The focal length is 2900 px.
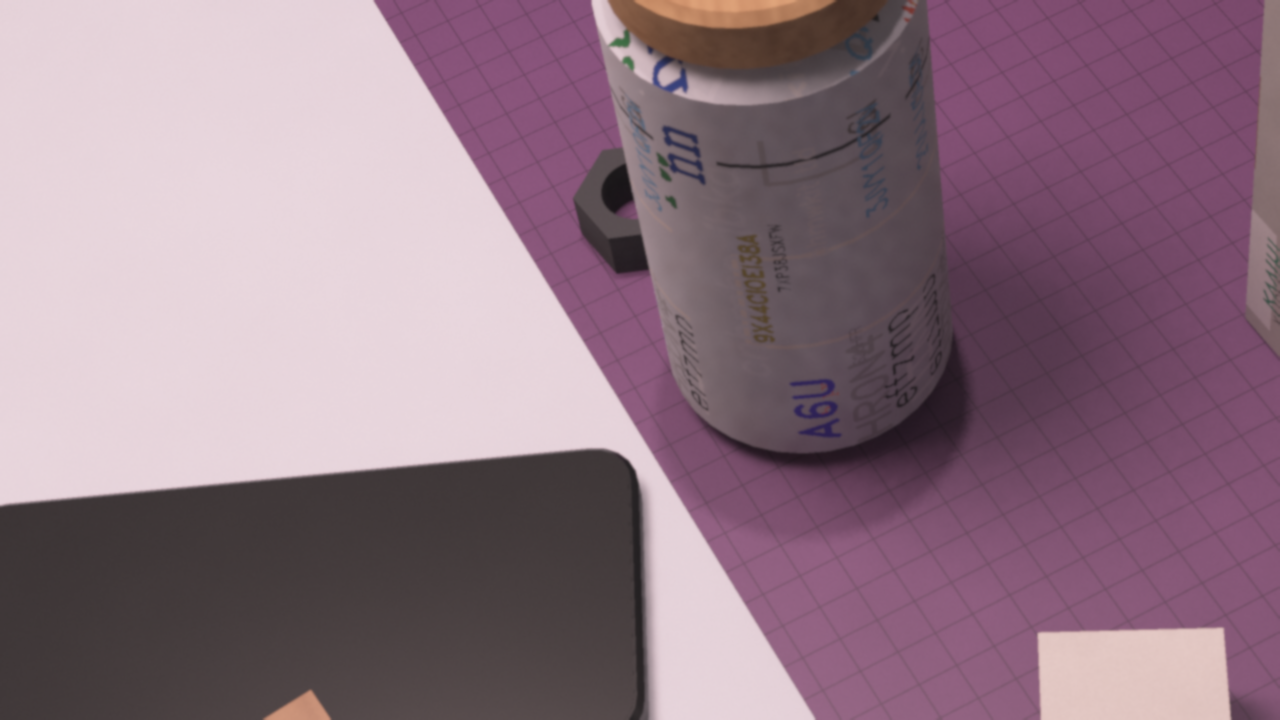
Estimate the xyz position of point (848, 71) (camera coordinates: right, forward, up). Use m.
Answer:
(0.038, 0.522, 0.052)

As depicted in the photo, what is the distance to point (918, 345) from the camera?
60.1cm

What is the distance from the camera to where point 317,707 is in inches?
21.35

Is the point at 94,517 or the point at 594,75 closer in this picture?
the point at 94,517

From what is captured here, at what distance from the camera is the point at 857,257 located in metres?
0.564

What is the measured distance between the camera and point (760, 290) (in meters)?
0.568

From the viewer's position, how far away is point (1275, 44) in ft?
1.798

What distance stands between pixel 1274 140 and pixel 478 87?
8.14 inches

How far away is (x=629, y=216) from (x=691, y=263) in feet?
0.316

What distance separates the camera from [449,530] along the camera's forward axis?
613mm

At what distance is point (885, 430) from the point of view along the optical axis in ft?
2.016

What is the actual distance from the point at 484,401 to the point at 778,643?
0.302ft

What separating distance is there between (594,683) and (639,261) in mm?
109

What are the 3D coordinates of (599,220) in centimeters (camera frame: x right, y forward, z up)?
(-0.9, 64.8, 3.1)

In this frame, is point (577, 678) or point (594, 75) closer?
point (577, 678)

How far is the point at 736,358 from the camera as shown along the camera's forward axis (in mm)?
591

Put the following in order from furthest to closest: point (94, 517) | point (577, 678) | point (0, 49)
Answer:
point (0, 49), point (94, 517), point (577, 678)

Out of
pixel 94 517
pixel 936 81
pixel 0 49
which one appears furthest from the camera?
pixel 0 49

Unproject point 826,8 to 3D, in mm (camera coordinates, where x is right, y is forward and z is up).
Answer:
(33, 509, 62)

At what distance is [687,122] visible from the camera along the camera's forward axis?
0.531 meters

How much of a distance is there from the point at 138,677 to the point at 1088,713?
7.74 inches

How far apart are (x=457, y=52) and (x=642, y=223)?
135 mm
